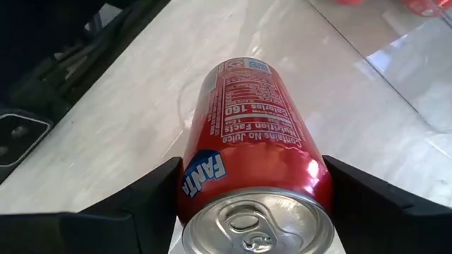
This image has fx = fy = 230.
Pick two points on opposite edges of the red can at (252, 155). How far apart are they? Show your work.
Real size ≈ 5.0 cm
Edge pixels: (184, 155), (320, 155)
Size in pixels = 320 - 184 = 136 px
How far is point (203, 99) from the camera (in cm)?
11.3
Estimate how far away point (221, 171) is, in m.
0.071
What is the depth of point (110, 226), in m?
0.052
